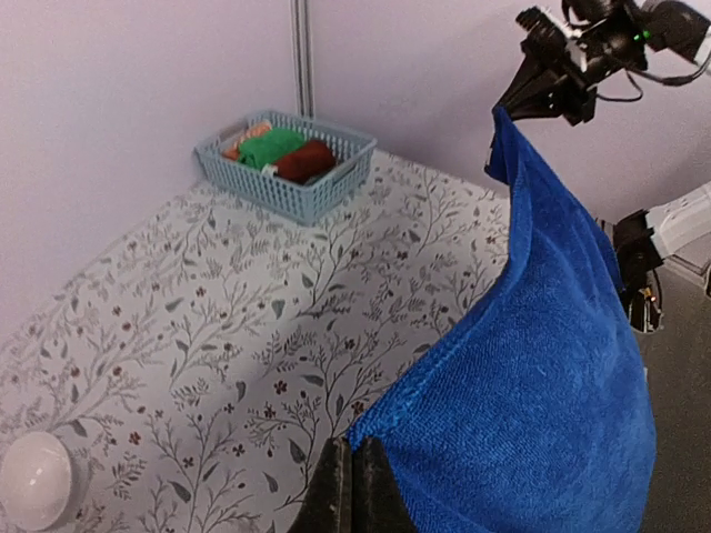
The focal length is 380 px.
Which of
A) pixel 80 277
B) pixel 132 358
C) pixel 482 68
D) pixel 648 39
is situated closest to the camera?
pixel 648 39

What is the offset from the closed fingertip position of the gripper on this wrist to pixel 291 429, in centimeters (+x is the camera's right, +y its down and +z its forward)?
(-6.9, 13.9, 30.6)

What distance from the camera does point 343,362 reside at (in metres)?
0.46

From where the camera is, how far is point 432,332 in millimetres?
493

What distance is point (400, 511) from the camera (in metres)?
0.06

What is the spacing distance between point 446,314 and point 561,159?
1.365ft

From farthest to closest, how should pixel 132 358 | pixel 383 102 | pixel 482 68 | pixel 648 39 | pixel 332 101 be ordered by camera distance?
1. pixel 332 101
2. pixel 383 102
3. pixel 482 68
4. pixel 132 358
5. pixel 648 39

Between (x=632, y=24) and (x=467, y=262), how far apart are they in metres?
0.42

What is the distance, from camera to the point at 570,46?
0.974 ft

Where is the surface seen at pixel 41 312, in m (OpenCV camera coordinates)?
(-0.523, 0.086, 0.487)

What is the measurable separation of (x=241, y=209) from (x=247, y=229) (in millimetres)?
59

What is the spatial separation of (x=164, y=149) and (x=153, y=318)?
0.32m

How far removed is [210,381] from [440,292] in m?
0.34

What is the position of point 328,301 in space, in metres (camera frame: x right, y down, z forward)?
(-0.033, 0.056, 0.528)

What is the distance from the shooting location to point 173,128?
2.028 ft

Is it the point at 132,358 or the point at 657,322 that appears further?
the point at 657,322

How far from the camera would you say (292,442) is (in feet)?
1.27

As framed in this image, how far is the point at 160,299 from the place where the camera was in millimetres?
521

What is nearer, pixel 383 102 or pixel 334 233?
pixel 334 233

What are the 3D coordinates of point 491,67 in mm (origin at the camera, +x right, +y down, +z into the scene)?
(261, -363, 612)

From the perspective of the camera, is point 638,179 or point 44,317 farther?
point 638,179

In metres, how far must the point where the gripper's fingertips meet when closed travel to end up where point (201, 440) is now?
0.37

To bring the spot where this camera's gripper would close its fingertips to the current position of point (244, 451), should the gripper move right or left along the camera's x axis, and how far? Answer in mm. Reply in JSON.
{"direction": "left", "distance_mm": 120}

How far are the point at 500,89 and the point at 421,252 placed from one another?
35.9 cm

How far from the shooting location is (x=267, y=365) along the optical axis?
1.494ft

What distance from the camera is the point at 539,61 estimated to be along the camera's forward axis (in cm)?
32.4

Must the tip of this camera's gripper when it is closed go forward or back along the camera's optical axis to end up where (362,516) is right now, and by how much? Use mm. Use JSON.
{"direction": "back", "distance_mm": 30}
